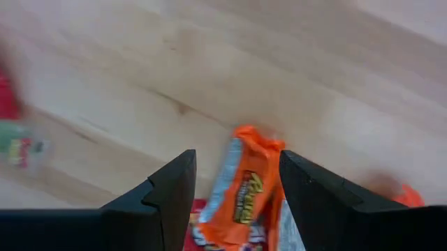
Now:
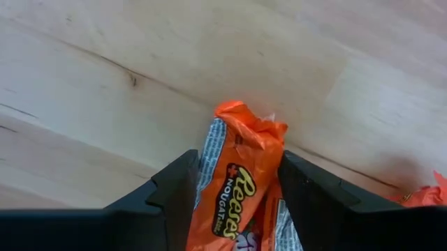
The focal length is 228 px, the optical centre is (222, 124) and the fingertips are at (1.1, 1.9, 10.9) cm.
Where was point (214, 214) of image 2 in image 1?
[233, 206]
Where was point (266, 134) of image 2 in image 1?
[271, 149]
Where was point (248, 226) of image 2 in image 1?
[260, 219]
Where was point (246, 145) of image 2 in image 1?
[256, 157]
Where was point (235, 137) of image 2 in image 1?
[249, 151]
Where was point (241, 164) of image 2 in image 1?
[252, 170]
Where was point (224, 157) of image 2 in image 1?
[240, 166]
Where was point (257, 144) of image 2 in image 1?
[264, 156]
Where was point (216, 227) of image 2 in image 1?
[236, 216]
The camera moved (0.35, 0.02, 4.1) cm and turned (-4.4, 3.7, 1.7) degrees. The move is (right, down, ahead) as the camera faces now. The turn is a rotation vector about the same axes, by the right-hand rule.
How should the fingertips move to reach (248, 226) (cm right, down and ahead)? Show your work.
Same point in image 1: (260, 219)
Lens distortion: small
Without the rotation = (260, 219) rotated by (4.4, -3.7, -1.7) degrees = (247, 197)
Parallax in y = 197 − 226 = -29 px
Pixels from centre = 197 − 124 = 73 px
Depth = (focal length × move down − pixels from centre × move ahead) ÷ parallax = (228 × 0.02 − 73 × 4.1) ÷ (-29) = (4.56 − 299.3) ÷ (-29) = -294.74 ÷ (-29) = 10.2 cm
Right of the camera = (x − centre x) × depth ÷ focal length = (248 − 222) × 10.2 ÷ 228 = 1.2 cm
Down from the camera = (y − centre y) × depth ÷ focal length = (226 − 124) × 10.2 ÷ 228 = 4.6 cm
Offset = (right, down, depth) − fingertips = (1.2, 4.6, 10.2) − (1.1, 1.9, 10.9) = (0.1, 2.7, -0.7) cm
Is that point where the fingertips would close? no
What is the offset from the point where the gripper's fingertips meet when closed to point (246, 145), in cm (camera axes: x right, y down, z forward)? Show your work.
Same point in image 1: (256, 157)
Lens distortion: small
Without the rotation = (256, 157) rotated by (4.4, -3.7, -1.7) degrees = (242, 138)
Parallax in y = 138 − 145 = -7 px, too small to triangulate
Depth ≈ 9.5 cm
Right of the camera = (x − centre x) × depth ÷ focal length = (246 − 222) × 9.5 ÷ 228 = 1.0 cm
Down from the camera = (y − centre y) × depth ÷ focal length = (145 − 124) × 9.5 ÷ 228 = 0.9 cm
Offset = (right, down, depth) − fingertips = (1.0, 0.9, 9.5) − (1.1, 1.9, 10.9) = (-0.1, -1.0, -1.4) cm
Is that point where the fingertips would close? maybe
